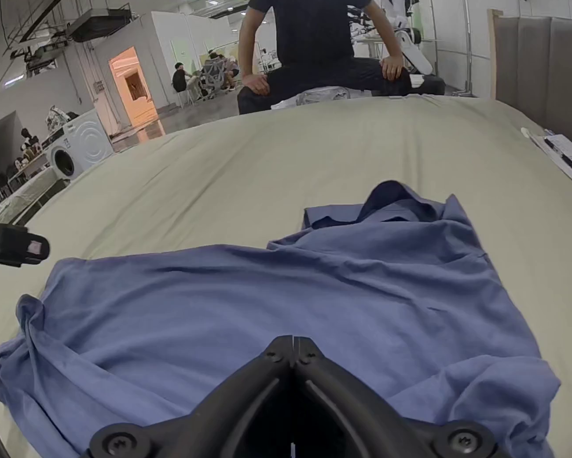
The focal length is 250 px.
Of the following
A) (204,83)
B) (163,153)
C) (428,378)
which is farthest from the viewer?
(204,83)

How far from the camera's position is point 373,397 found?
59mm

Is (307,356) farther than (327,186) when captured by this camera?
No

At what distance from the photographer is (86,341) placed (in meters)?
0.217

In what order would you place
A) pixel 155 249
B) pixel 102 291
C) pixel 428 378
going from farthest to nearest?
1. pixel 155 249
2. pixel 102 291
3. pixel 428 378

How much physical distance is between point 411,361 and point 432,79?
8.393 ft

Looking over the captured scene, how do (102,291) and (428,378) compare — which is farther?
(102,291)

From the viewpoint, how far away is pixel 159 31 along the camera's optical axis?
475.1cm

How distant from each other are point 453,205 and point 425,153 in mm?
202

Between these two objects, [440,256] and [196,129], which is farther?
[196,129]

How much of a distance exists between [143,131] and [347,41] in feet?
17.882

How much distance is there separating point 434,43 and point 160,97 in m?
6.673

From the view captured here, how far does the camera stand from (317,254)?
9.31 inches

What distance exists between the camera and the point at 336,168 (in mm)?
408

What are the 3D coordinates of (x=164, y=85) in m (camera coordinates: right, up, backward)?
(-3.320, 3.941, -5.642)

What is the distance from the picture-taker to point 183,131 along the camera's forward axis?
97.9cm

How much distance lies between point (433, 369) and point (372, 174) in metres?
0.297

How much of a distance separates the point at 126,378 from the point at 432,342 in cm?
27.1

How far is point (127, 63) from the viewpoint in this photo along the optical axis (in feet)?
17.082

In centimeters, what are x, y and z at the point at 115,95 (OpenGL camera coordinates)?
(-502.7, 394.5, -561.5)

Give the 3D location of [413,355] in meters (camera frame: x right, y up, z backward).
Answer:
(0.093, -0.092, -0.153)

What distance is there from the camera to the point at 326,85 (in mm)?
1182

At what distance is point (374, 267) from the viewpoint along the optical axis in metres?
0.215
